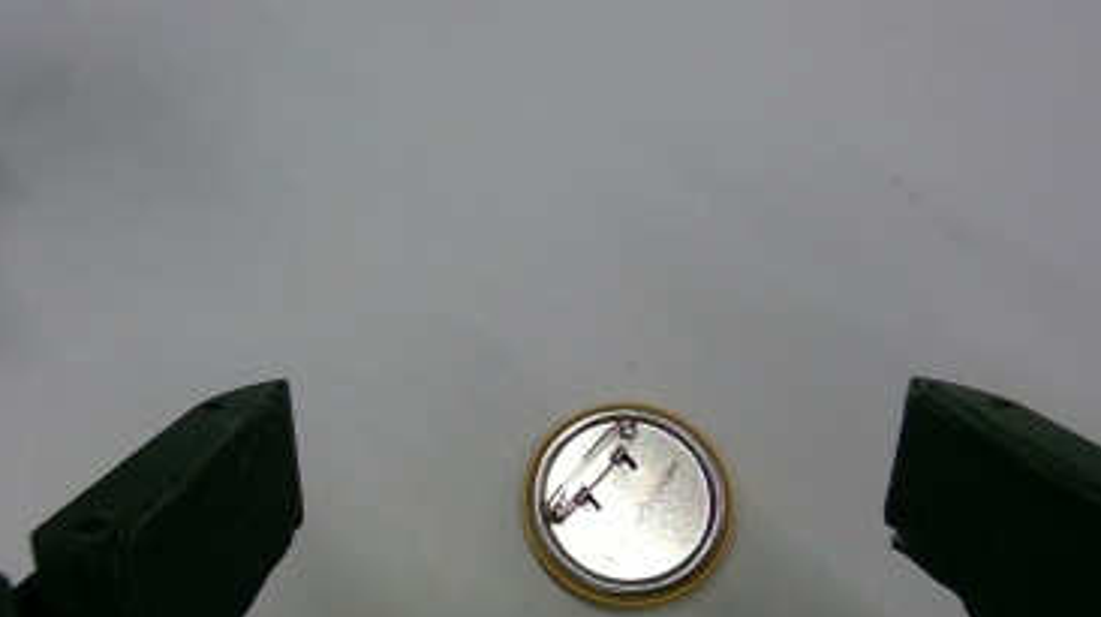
Input: Check whether the round pin badge measures more than 3.1 cm from side to side.
Output: Yes.
Input: From the camera, how far is the round pin badge?
Output: 13.6 cm.
